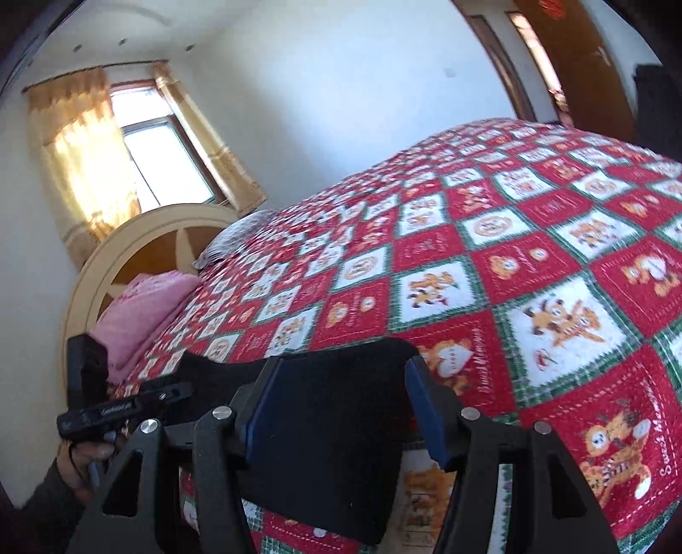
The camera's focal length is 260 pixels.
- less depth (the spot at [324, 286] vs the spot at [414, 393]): the spot at [414, 393]
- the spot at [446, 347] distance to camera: 7.5in
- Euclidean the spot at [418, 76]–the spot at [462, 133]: 52.1in
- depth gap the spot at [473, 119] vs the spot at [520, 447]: 64.5in
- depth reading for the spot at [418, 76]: 62.3in
